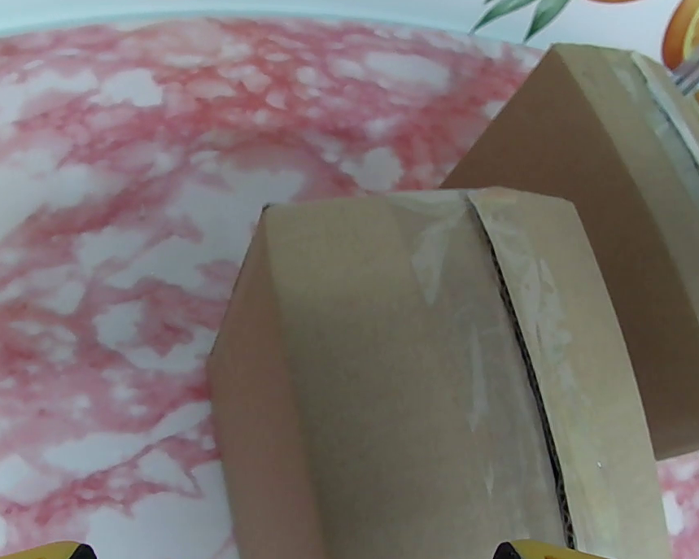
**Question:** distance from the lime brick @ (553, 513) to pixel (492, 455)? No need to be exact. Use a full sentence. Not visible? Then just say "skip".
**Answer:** skip

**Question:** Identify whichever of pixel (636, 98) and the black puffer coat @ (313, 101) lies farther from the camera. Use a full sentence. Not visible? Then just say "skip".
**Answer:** skip

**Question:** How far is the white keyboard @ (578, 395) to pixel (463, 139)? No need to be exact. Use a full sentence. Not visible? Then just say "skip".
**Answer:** skip

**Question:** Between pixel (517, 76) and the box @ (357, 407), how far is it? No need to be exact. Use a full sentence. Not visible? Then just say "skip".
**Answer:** The distance from the box @ (357, 407) to pixel (517, 76) is 0.49 m.

